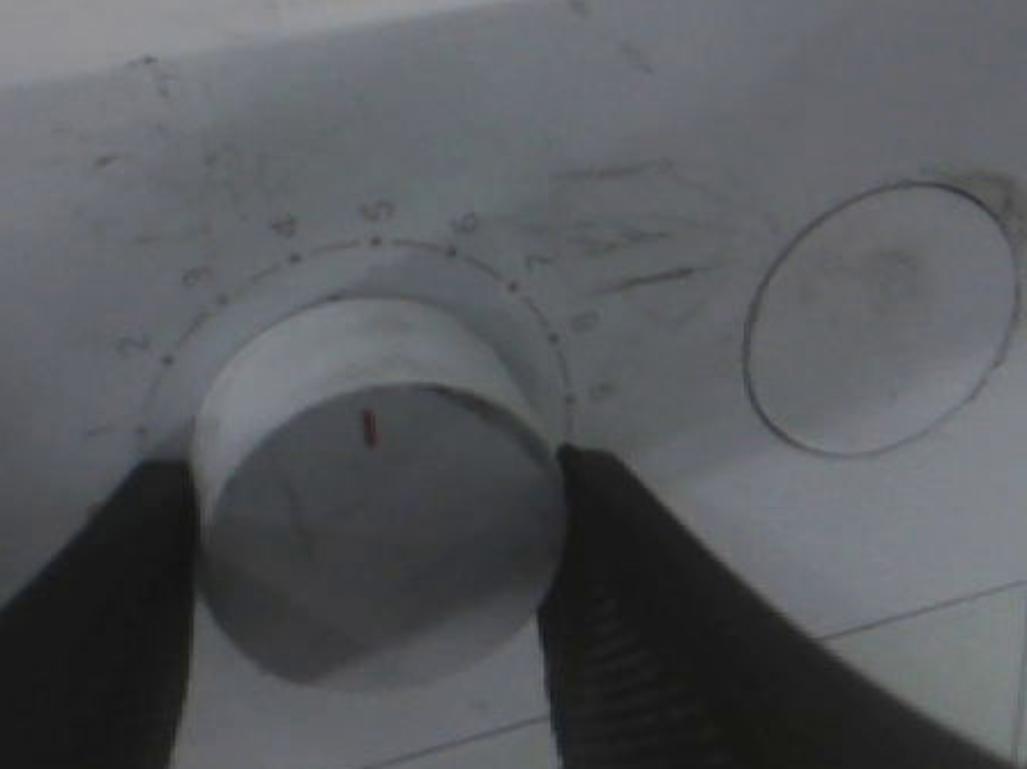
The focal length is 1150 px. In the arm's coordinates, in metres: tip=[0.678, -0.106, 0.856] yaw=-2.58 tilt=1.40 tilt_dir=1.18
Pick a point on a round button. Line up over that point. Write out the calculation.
Round button: pixel (883, 316)
Where the gripper would land: (366, 543)
Gap right in the image ≈ -0.014 m, ignoring height (the point only appears right of the landing spot because of the viewpoint)
Gap up in the image ≈ 0.002 m
Image right, in the arm's axes = (cos(yaw), sin(yaw)) = (cos(-2.58), sin(-2.58)) = (-0.846, -0.533)
Image up, in the arm's axes = (-sin(yaw), cos(yaw)) = (0.533, -0.846)
Move = gap right · image right + gap up · image up = -0.014 · (-0.846, -0.533) + 0.002 · (0.533, -0.846) = (0.013, 0.006) m
Goal = tip + move = (0.678, -0.106) + (0.013, 0.006) = (0.691, -0.100) m
Distance to move = √(0.013² + 0.006²) = 0.014 m
Already lined up (within 0.02 m)? 0.014 < 0.02, so yes
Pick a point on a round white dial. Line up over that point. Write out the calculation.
Round white dial: pixel (388, 565)
Where the gripper would land: (366, 543)
Gap right in the image ≈ 0.006 m
Gap up in the image ≈ 0.009 m
Image right, in the arm's axes = (cos(yaw), sin(yaw)) = (cos(-2.58), sin(-2.58)) = (-0.846, -0.533)
Image up, in the arm's axes = (-sin(yaw), cos(yaw)) = (0.533, -0.846)
Move = gap right · image right + gap up · image up = 0.006 · (-0.846, -0.533) + 0.009 · (0.533, -0.846) = (0.000, -0.011) m
Goal = tip + move = (0.678, -0.106) + (0.000, -0.011) = (0.678, -0.117) m
Distance to move = √(0.000² + (-0.011)²) = 0.011 m
Already lined up (within 0.02 m)? 0.011 < 0.02, so yes
